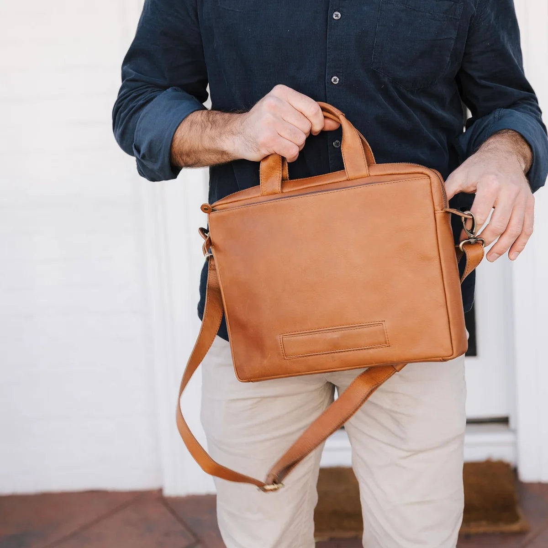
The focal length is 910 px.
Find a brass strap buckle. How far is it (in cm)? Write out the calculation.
Location: (470, 232)
Endpoints: (466, 211), (471, 243)
Size in pixels = sqrt((471 - 466)**2 + (243 - 211)**2) = 32 px
Physical size ~ 4.4 cm
Distance from the camera = focal length * physical size / size in pixels = 910 * 4.4 / 32 = 125.1 cm
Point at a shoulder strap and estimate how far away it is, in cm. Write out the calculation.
Location: (319, 424)
Endpoints: (183, 439), (482, 257)
Size in pixels = sqrt((482 - 183)**2 + (439 - 257)**2) = 350 px
Physical size ~ 51.5 cm
Distance from the camera = focal length * physical size / size in pixels = 910 * 51.5 / 350 = 133.9 cm
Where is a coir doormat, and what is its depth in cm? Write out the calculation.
Location: (478, 501)
Endpoints: (315, 508), (516, 498)
Size in pixels = sqrt((516 - 315)**2 + (508 - 498)**2) = 201 px
Physical size ~ 48.6 cm
Distance from the camera = focal length * physical size / size in pixels = 910 * 48.6 / 201 = 220.0 cm
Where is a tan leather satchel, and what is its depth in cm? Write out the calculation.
Location: (333, 281)
Endpoints: (185, 443), (434, 171)
Size in pixels = sqrt((434 - 185)**2 + (443 - 171)**2) = 369 px
Physical size ~ 50.9 cm
Distance from the camera = focal length * physical size / size in pixels = 910 * 50.9 / 369 = 125.5 cm
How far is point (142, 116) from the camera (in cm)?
135.0
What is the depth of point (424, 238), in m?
1.216
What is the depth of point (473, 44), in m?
1.377
